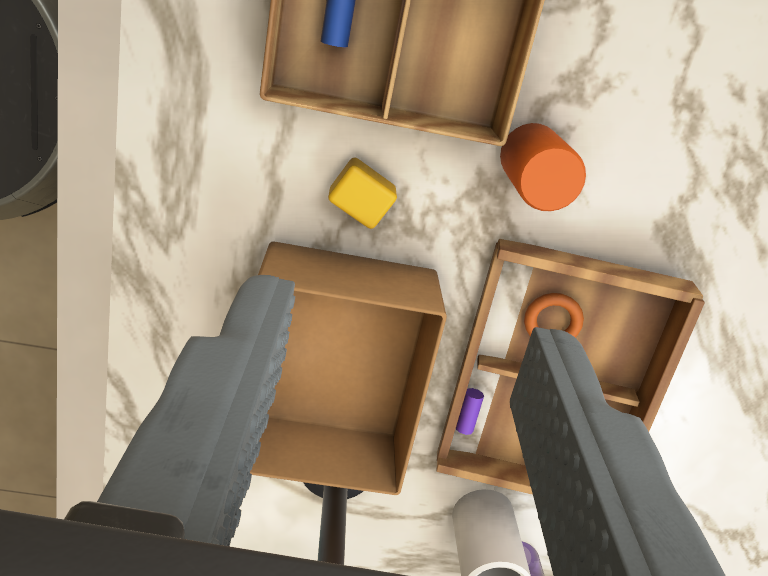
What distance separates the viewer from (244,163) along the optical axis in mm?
502

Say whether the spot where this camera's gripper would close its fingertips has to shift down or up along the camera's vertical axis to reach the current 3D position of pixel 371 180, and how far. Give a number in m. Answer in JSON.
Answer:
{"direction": "up", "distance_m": 0.086}

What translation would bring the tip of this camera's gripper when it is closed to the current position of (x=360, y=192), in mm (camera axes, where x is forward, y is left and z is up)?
(332, 21, 78)

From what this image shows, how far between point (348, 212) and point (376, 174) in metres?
0.034

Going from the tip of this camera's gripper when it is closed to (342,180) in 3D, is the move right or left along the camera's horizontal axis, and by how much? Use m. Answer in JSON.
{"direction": "left", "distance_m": 0.033}

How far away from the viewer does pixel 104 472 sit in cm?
61.6

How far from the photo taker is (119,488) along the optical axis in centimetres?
8.4

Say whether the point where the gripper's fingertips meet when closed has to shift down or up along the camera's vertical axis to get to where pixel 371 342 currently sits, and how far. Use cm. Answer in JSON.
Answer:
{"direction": "down", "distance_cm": 3.2}

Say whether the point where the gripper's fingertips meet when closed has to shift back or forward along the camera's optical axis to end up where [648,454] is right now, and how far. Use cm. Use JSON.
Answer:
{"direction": "back", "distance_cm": 4.0}

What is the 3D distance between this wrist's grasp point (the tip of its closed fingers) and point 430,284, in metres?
0.360

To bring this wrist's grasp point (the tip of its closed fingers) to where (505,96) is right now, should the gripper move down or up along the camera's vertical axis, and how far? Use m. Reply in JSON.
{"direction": "up", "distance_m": 0.139}

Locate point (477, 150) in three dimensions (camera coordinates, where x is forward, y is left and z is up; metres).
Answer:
(0.502, -0.067, 0.098)

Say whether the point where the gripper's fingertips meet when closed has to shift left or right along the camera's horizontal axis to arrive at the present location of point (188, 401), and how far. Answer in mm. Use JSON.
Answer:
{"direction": "left", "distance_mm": 33}

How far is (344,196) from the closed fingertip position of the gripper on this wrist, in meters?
0.343

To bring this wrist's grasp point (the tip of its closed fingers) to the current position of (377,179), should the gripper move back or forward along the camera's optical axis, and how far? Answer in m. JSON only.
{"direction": "forward", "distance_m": 0.334}

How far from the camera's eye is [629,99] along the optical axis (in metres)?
0.488

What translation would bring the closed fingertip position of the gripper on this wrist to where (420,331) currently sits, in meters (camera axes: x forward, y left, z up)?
(0.402, -0.024, -0.022)

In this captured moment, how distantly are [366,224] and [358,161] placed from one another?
0.145ft

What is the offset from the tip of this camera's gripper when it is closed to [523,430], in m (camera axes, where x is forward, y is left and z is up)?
(-0.012, -0.023, -0.017)

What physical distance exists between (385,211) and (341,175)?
0.040 m
